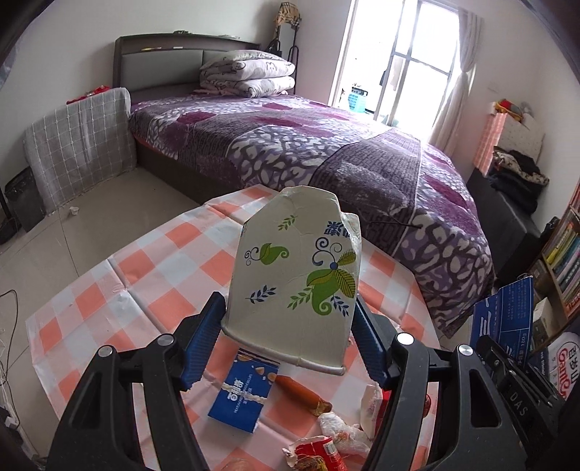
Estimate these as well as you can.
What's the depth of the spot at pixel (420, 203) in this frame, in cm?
49.1
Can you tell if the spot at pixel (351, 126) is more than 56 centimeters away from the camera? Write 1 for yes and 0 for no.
1
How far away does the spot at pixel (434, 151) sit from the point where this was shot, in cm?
118.9
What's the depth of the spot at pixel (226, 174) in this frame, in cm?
67.4
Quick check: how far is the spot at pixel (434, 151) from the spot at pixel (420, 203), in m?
1.091
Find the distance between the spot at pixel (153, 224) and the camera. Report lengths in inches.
31.0
